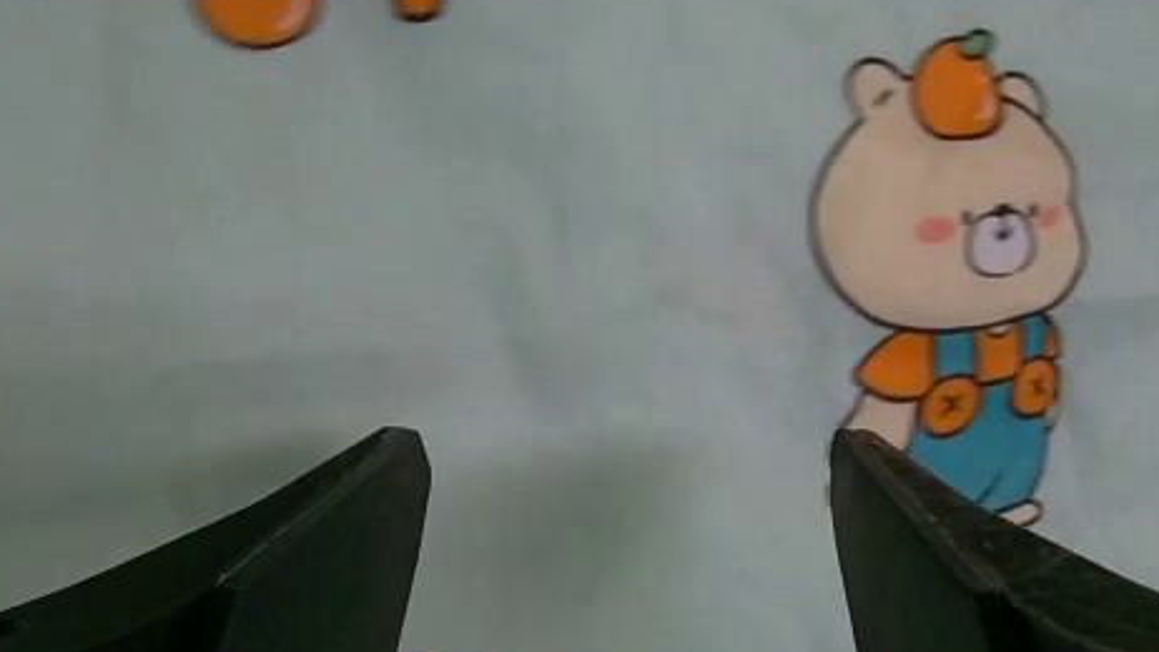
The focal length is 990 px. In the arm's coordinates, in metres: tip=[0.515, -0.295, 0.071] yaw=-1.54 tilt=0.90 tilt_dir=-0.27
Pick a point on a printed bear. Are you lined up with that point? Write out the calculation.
Printed bear: at (967, 289)
Where the gripper would land if it went straight down: (546, 413)
Offset right in the image ≈ 0.099 m
Offset up in the image ≈ 0.025 m
Image right, in the arm's axes = (cos(yaw), sin(yaw)) = (cos(-1.54), sin(-1.54)) = (0.031, -1.000)
Image up, in the arm's axes = (-sin(yaw), cos(yaw)) = (1.000, 0.031)
Move = offset right × image right + offset up × image up = 0.099 × (0.031, -1.000) + 0.025 × (1.000, 0.031) = (0.028, -0.098) m
Target = tip + move = (0.515, -0.295) + (0.028, -0.098) = (0.543, -0.393) m
Distance to move = √(0.028² + (-0.098)²) = 0.102 m
Lined up (within 0.02 m)? 0.102 ≥ 0.02, so no
